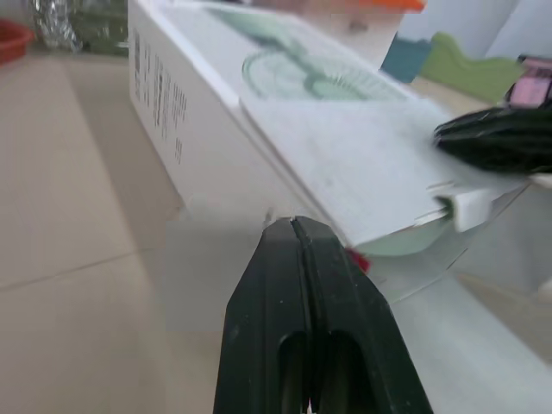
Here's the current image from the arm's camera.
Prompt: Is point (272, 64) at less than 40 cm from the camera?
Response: yes

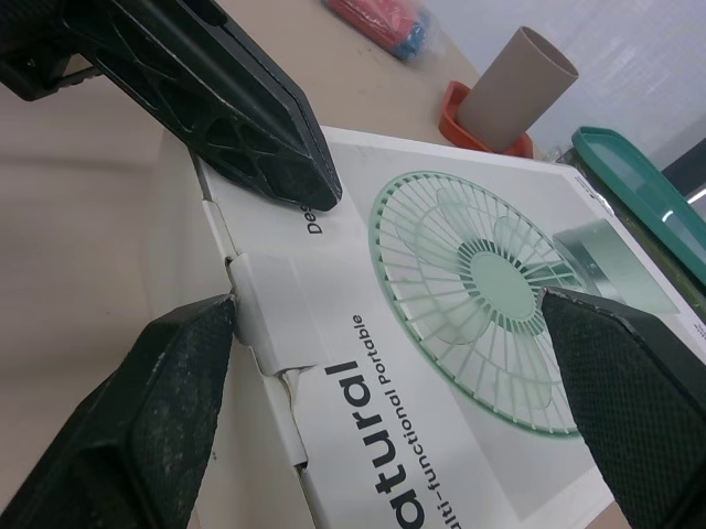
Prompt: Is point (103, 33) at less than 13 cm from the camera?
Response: yes

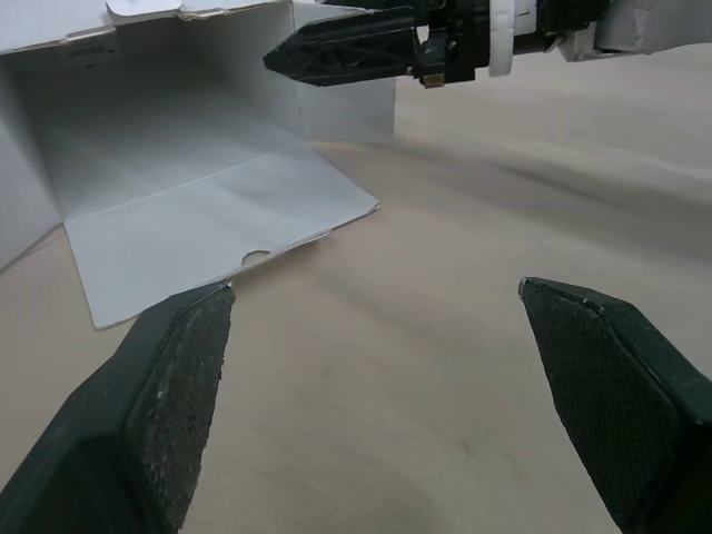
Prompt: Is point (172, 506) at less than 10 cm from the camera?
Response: yes

